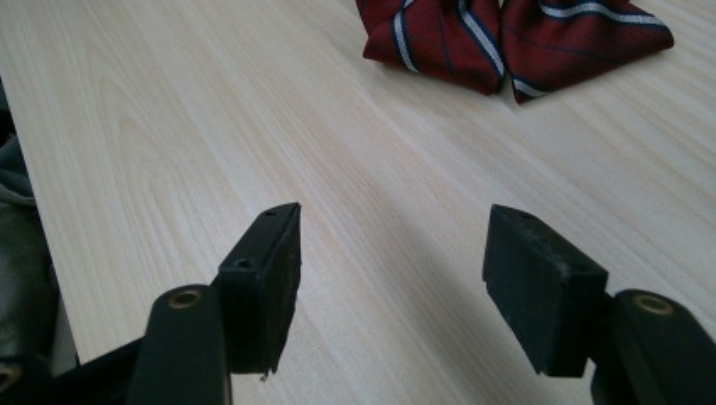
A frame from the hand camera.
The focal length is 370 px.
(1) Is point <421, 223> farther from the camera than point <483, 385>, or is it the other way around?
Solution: Point <421, 223>.
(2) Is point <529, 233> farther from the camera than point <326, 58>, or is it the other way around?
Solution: Point <326, 58>.
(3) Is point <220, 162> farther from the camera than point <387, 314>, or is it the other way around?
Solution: Point <220, 162>.
